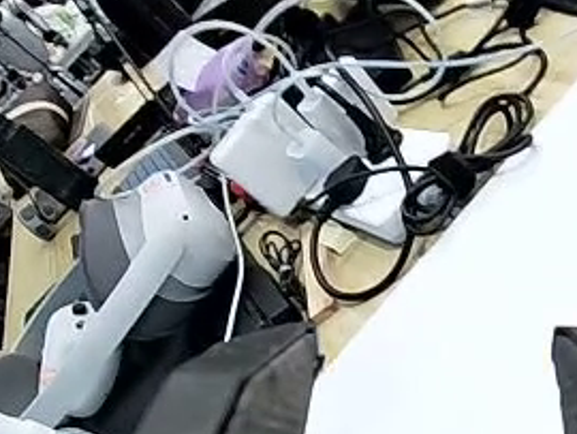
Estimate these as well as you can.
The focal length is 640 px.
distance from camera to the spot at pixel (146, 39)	43.9in
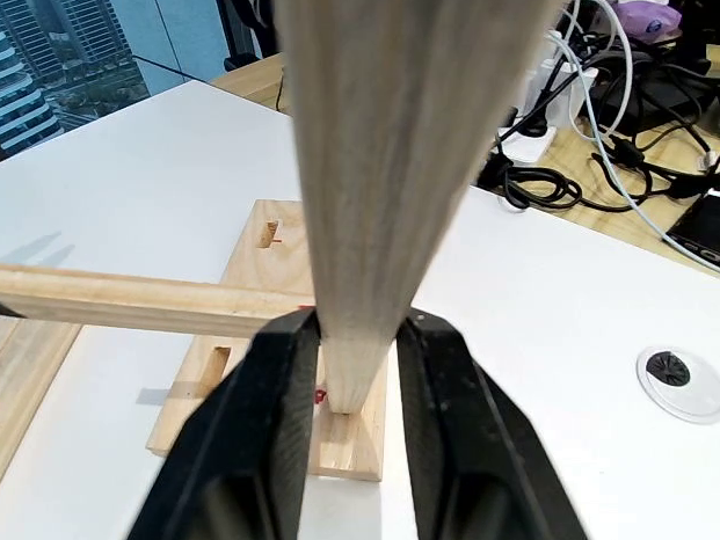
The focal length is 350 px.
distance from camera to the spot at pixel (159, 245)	13.9in
